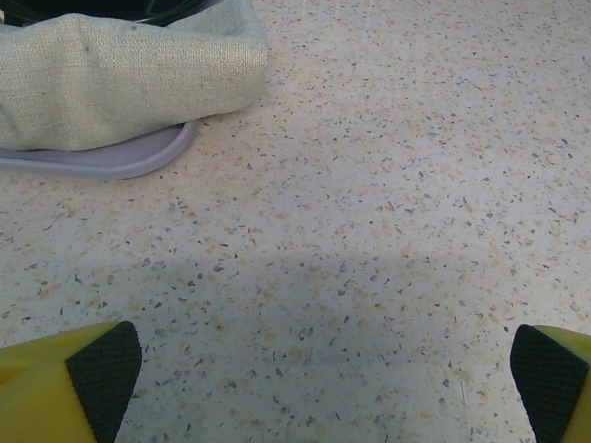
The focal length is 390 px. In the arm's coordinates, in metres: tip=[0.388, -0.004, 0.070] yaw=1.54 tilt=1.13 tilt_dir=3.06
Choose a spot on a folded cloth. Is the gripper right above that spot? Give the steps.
Folded cloth: pixel (121, 77)
Where the gripper would land: (308, 396)
Offset right in the picture ≈ -0.085 m
Offset up in the picture ≈ 0.111 m
Picture right, in the arm's axes = (cos(yaw), sin(yaw)) = (cos(1.54), sin(1.54)) = (0.031, 1.000)
Picture up, in the arm's axes = (-sin(yaw), cos(yaw)) = (-1.000, 0.031)
Move = offset right × picture right + offset up × picture up = -0.085 × (0.031, 1.000) + 0.111 × (-1.000, 0.031) = (-0.114, -0.082) m
Target = tip + move = (0.388, -0.004) + (-0.114, -0.082) = (0.274, -0.086) m
Distance to move = √((-0.114)² + (-0.082)²) = 0.140 m
Lined up (within 0.02 m)? 0.140 ≥ 0.02, so no
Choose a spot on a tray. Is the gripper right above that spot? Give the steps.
Tray: pixel (135, 158)
Where the gripper would land: (308, 396)
Offset right in the picture ≈ -0.088 m
Offset up in the picture ≈ 0.101 m
Picture right, in the arm's axes = (cos(yaw), sin(yaw)) = (cos(1.54), sin(1.54)) = (0.031, 1.000)
Picture up, in the arm's axes = (-sin(yaw), cos(yaw)) = (-1.000, 0.031)
Move = offset right × picture right + offset up × picture up = -0.088 × (0.031, 1.000) + 0.101 × (-1.000, 0.031) = (-0.104, -0.085) m
Target = tip + move = (0.388, -0.004) + (-0.104, -0.085) = (0.284, -0.089) m
Distance to move = √((-0.104)² + (-0.085)²) = 0.134 m
Lined up (within 0.02 m)? 0.134 ≥ 0.02, so no
